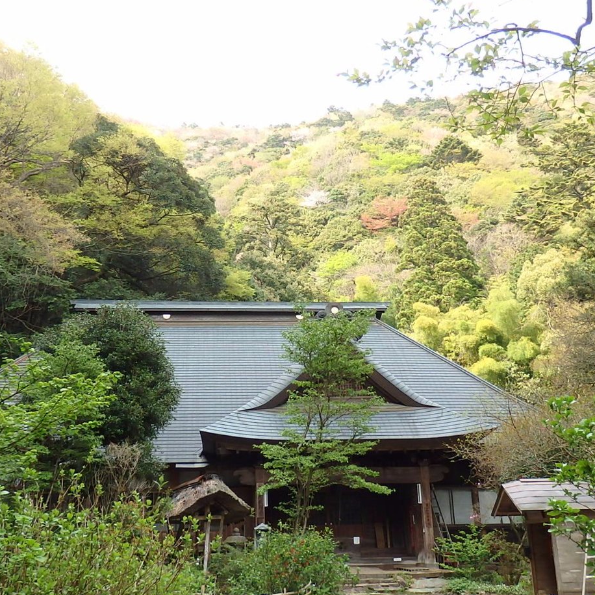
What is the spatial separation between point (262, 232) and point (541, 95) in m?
31.0

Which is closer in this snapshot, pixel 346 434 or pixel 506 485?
pixel 506 485

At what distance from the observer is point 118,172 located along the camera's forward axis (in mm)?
22640

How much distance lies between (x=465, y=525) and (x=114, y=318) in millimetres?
8897

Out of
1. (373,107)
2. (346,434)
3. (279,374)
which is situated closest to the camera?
(346,434)

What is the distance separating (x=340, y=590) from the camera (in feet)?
30.8

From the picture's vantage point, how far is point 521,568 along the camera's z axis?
41.0 ft

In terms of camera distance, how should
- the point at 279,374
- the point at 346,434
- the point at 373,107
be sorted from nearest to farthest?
the point at 346,434, the point at 279,374, the point at 373,107

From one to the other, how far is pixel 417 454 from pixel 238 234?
74.7ft

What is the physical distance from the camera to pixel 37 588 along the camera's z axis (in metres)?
3.24

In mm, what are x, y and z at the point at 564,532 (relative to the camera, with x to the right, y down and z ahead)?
(1446, 1276, 3401)

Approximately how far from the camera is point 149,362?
11.7m

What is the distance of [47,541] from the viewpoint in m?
3.70

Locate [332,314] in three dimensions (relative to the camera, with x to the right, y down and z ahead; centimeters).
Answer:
(68, 33, 1224)

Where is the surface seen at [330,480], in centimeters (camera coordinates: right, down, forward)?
(61, 339, 1146)

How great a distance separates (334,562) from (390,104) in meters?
65.3

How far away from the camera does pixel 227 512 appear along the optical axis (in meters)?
9.66

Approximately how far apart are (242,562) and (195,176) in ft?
168

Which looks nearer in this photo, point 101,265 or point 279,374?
point 279,374

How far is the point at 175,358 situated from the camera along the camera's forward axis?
674 inches

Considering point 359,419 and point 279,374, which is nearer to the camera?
point 359,419

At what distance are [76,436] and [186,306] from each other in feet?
31.0

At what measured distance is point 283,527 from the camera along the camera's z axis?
1051 centimetres
